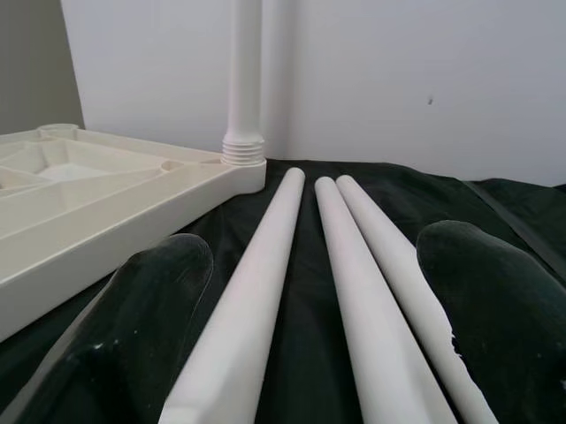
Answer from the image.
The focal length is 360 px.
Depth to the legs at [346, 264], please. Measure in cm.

22.0 cm

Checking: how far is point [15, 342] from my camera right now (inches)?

7.7 in

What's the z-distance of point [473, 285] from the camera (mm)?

74 mm

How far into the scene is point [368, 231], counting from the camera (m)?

0.268 m

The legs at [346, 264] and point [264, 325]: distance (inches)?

2.8 in

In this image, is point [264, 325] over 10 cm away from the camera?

yes

